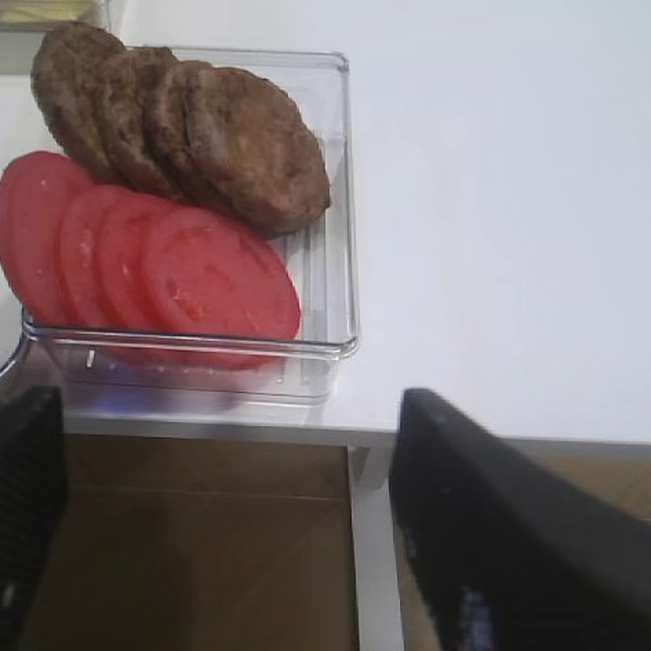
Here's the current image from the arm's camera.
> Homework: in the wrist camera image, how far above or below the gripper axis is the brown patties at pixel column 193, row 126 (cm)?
up by 2.9
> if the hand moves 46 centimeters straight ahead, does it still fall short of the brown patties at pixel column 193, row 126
no
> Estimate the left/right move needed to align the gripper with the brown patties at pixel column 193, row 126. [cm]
left by 1.6
